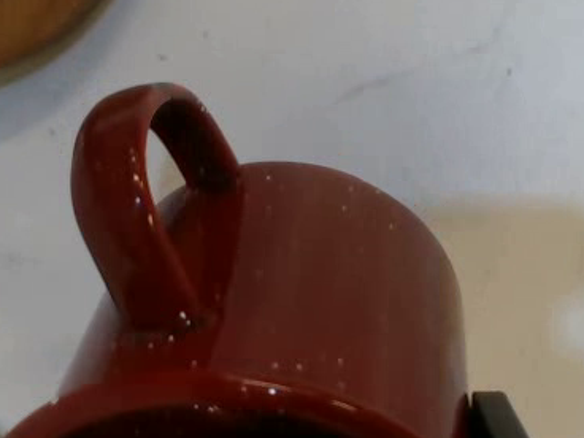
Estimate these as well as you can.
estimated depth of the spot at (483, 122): 27 cm
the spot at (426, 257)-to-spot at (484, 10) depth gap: 8 cm
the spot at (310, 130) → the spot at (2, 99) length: 9 cm
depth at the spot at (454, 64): 27 cm
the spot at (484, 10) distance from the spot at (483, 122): 3 cm
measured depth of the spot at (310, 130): 27 cm
